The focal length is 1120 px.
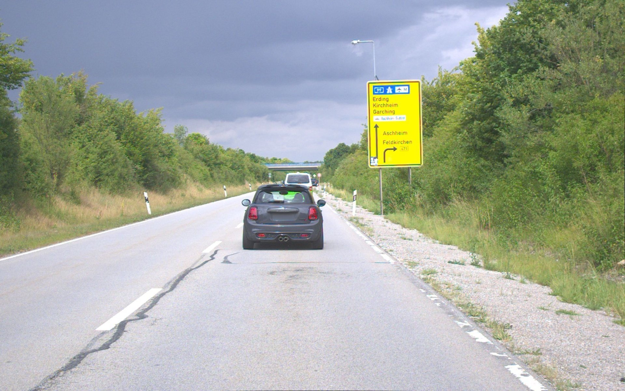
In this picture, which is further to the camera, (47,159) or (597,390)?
(47,159)

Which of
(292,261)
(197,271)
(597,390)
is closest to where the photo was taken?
(597,390)

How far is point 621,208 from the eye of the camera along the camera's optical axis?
66.4 ft

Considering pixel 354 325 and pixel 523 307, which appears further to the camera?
pixel 523 307

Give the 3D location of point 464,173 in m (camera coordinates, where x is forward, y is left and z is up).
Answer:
(41.98, -5.78, 0.67)

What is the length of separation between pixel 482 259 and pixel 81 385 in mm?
15486

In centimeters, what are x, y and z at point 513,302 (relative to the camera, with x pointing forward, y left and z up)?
(1441, -263, -142)

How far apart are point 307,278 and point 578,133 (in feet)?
37.7

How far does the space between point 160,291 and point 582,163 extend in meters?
13.6

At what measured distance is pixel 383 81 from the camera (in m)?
49.5

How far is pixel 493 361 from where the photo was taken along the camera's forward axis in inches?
367

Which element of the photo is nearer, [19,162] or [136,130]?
[19,162]

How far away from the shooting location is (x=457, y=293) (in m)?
14.8

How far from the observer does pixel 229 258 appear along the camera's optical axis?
2080cm

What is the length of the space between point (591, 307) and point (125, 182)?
48.7 m

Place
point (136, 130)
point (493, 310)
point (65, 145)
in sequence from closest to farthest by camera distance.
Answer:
point (493, 310)
point (65, 145)
point (136, 130)

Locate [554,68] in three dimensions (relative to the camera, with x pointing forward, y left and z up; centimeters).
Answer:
(3355, -734, 367)

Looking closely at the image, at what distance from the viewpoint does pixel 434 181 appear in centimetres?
4451

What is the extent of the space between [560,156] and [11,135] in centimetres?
1917

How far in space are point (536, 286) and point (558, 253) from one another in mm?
6386

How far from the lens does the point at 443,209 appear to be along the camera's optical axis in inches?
1769

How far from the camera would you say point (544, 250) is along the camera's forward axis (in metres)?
25.2

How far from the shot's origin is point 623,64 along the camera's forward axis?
27112mm
